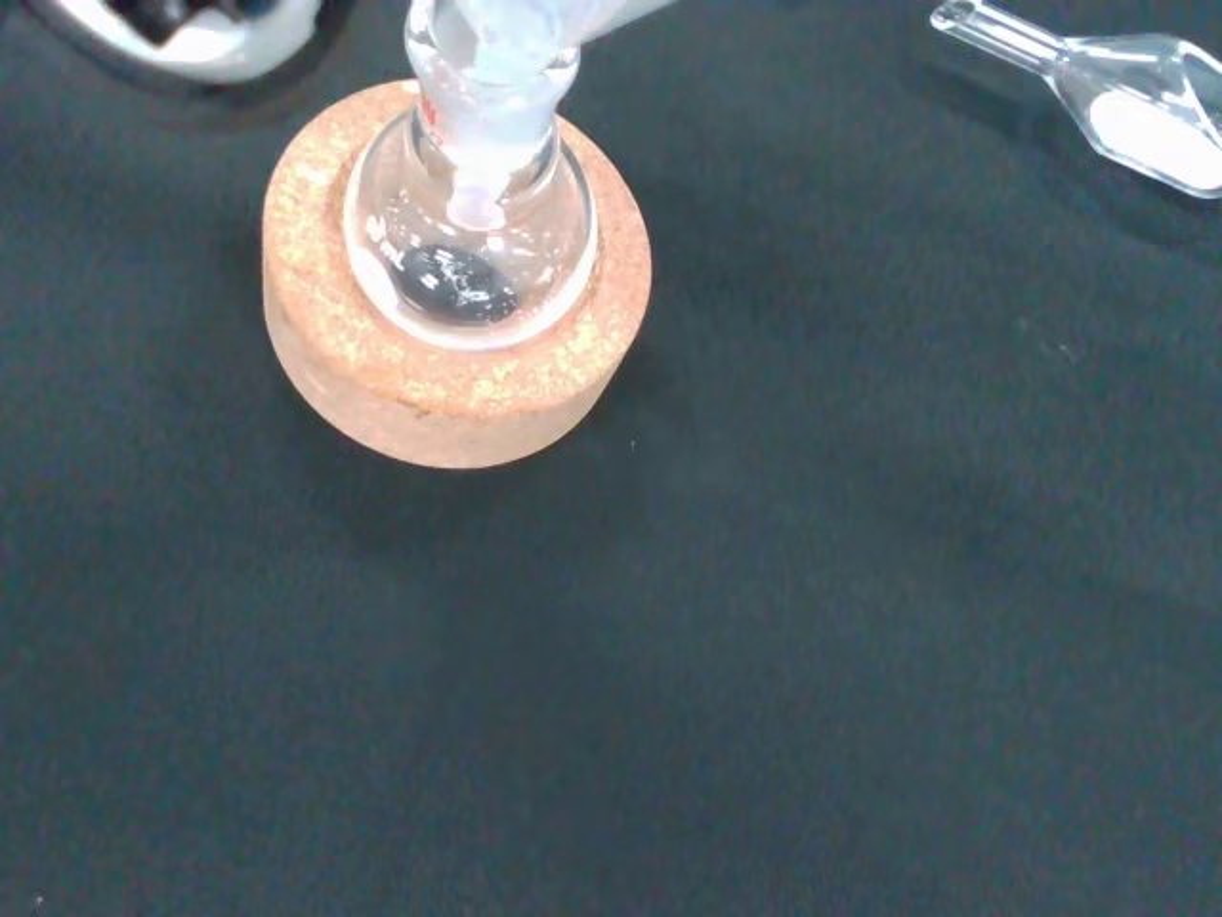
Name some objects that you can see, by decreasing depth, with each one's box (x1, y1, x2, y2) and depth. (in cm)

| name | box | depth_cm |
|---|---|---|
| glass weighing funnel | [930, 0, 1222, 199] | 33.7 |
| round cork ring | [262, 80, 651, 468] | 22.3 |
| glass weighing funnel | [344, 0, 672, 350] | 21.4 |

